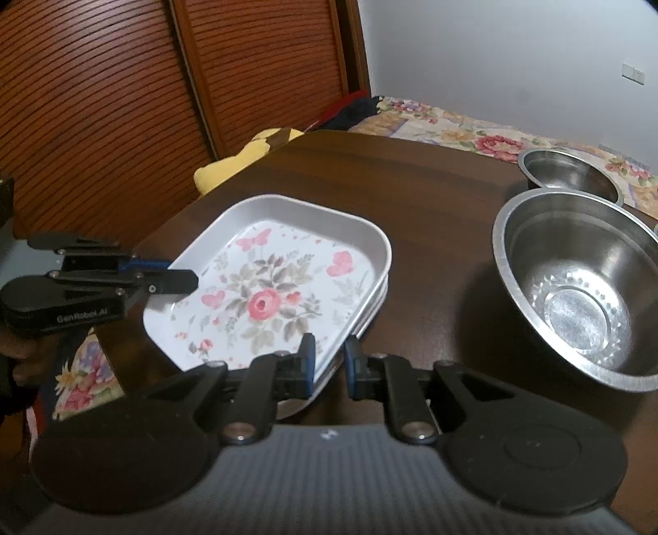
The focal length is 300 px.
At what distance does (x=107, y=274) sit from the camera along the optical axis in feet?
0.60

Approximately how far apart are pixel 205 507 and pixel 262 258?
0.17 m

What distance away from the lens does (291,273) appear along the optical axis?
0.600ft

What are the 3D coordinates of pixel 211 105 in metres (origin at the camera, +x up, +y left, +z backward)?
(0.499, 0.359, -0.761)

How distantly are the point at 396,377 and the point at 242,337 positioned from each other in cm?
10.4

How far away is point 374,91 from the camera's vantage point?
6.748ft

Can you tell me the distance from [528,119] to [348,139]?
179.6 cm

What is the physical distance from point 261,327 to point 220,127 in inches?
34.33

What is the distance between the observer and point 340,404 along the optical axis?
154 millimetres

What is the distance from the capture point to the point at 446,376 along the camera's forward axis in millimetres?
81

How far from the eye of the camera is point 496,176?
32.5 cm

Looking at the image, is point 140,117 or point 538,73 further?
point 538,73

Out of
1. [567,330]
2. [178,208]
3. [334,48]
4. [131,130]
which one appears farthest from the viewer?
[334,48]

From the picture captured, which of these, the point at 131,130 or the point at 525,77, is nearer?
the point at 131,130

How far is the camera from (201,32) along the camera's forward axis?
61.3 cm

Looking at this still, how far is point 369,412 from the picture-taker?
0.480 feet

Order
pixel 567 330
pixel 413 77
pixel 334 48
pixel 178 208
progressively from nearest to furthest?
pixel 567 330 → pixel 178 208 → pixel 334 48 → pixel 413 77

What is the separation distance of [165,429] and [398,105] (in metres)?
1.49

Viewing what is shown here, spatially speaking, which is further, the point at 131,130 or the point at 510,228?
the point at 131,130

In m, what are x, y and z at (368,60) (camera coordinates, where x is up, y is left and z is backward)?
(1.603, -0.277, -1.888)

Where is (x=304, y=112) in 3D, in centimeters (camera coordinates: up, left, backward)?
(62.5, 10.8, -106.9)

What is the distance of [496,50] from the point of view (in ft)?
4.26

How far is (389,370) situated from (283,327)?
86 millimetres
